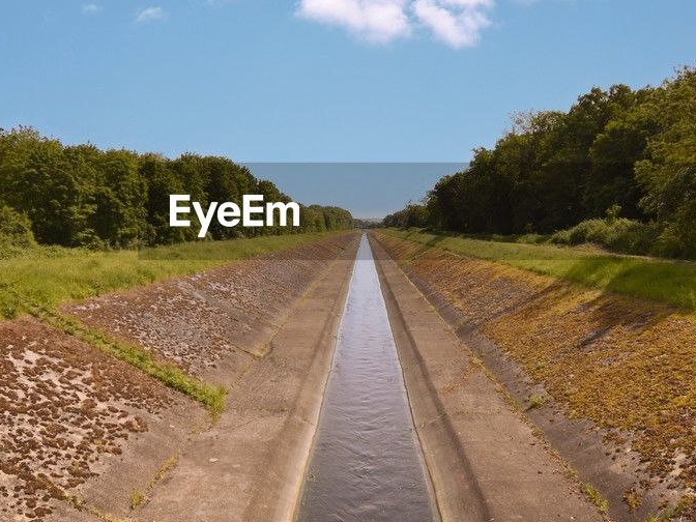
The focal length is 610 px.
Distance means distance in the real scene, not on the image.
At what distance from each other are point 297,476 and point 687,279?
18022 millimetres

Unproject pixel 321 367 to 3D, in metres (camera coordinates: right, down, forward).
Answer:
(-1.42, 5.47, 32.68)

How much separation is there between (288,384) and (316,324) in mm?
16144

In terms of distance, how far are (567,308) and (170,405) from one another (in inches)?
789

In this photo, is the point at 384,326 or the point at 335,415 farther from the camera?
the point at 384,326

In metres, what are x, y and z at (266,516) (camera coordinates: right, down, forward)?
(-2.03, 6.24, 15.67)

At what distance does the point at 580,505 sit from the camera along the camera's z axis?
15.2m

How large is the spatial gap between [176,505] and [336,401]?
42.5 ft

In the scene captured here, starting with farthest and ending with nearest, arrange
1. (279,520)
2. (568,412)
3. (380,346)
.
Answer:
(380,346) > (568,412) > (279,520)

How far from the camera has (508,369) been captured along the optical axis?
89.6 ft

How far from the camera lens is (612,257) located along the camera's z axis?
38.9m

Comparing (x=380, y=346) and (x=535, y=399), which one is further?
(x=380, y=346)

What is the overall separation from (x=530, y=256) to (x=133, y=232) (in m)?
50.9

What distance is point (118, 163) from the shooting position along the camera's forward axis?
77884 mm

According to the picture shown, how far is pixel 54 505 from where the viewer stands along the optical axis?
1344cm

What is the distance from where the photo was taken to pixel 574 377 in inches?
896

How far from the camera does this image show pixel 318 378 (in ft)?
99.4

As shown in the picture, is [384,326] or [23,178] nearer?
[384,326]

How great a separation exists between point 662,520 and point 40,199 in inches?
2742

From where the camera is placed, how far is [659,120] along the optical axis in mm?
64130

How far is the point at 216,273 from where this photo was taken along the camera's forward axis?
4427cm

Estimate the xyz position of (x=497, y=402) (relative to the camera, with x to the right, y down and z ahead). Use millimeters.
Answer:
(5664, 5302, 23974)

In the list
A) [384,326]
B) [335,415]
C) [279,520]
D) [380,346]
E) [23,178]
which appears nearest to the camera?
[279,520]
